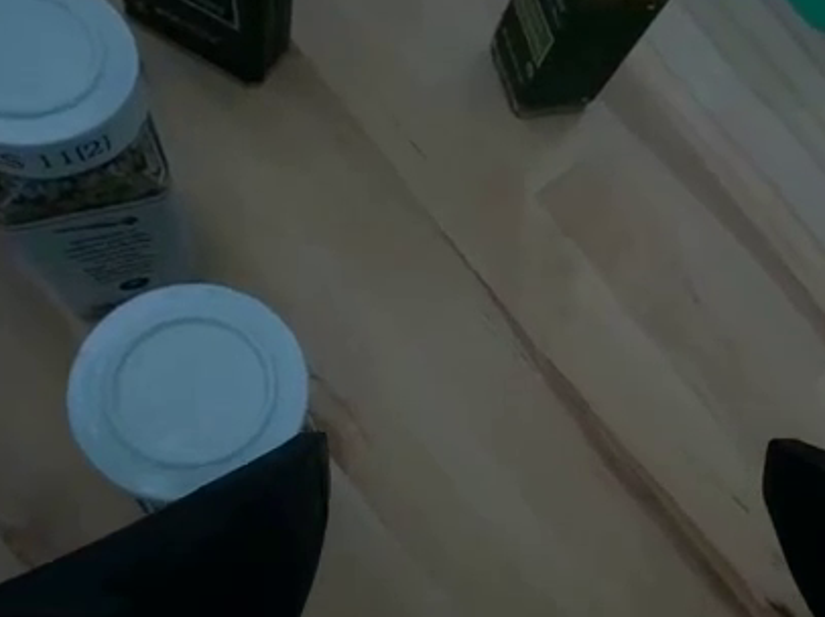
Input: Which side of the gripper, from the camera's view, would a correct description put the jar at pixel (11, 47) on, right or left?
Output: left
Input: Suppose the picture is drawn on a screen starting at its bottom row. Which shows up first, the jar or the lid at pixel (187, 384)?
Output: the lid
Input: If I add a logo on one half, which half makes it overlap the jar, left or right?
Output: left
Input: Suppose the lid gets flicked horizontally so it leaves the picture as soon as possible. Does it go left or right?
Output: left
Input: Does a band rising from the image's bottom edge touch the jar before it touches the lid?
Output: no
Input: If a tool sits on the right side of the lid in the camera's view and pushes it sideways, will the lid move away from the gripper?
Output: yes
